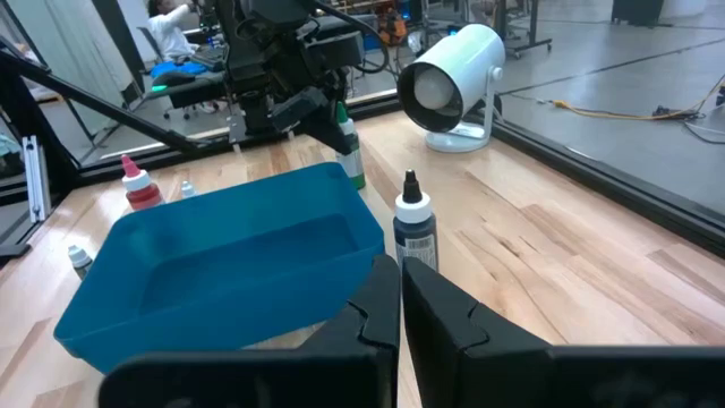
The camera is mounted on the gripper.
Prompt: Is the blue bin at (x=232, y=265) less or more of a hazard to an arm working on the right side of the view than to one on the left?
Response: Less.

Prompt: Quick one, camera's view: which side of the red bottle at (x=144, y=197) is closer to the gripper, left or right?
Response: Right.

Prompt: If the robot exchanged the positions of the red bottle at (x=144, y=197) and the green bottle at (x=351, y=160), would the green bottle at (x=351, y=160) appear on the left or right of the red bottle at (x=144, y=197)?
Response: Left.

